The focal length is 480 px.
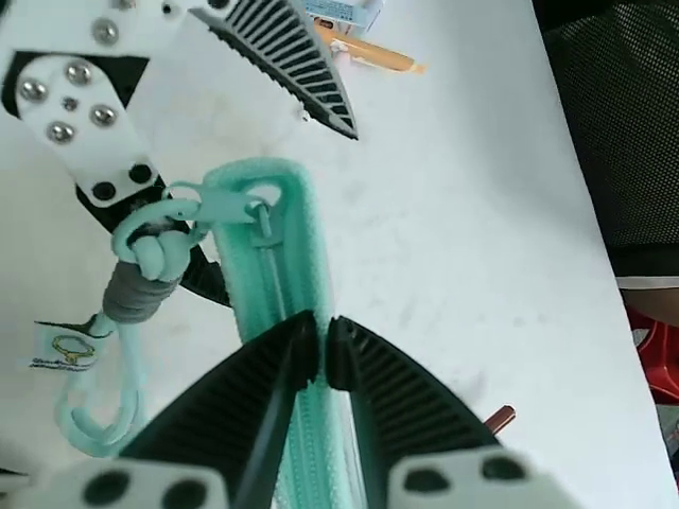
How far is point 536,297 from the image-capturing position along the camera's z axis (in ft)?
1.403

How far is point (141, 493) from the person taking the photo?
72 millimetres

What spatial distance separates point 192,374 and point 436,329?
0.183 m

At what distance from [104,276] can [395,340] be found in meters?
0.197

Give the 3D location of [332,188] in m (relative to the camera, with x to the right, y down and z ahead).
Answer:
(-0.013, -0.047, 0.338)

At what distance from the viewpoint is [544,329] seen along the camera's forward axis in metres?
0.428

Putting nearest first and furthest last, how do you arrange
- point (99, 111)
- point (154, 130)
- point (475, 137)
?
point (99, 111) < point (154, 130) < point (475, 137)

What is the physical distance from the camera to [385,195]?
0.360 meters

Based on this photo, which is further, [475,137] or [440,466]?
[475,137]

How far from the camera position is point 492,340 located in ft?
1.306

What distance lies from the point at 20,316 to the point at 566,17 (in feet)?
1.733

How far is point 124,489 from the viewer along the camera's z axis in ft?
0.237

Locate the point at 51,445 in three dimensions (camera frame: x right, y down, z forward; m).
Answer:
(-0.156, 0.100, 0.250)

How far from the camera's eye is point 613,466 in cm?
45.7

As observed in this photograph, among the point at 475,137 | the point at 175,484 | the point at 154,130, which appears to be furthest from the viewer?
the point at 475,137

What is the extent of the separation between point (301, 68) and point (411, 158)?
8.94 inches

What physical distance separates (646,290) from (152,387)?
1.558ft

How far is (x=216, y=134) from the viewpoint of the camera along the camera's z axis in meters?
0.302

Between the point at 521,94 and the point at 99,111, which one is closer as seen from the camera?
the point at 99,111

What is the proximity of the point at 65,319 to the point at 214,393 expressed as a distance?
205 millimetres

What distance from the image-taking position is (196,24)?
0.302 metres

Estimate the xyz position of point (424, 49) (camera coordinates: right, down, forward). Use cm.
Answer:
(6.1, -16.8, 39.3)

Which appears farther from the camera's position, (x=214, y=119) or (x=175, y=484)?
(x=214, y=119)
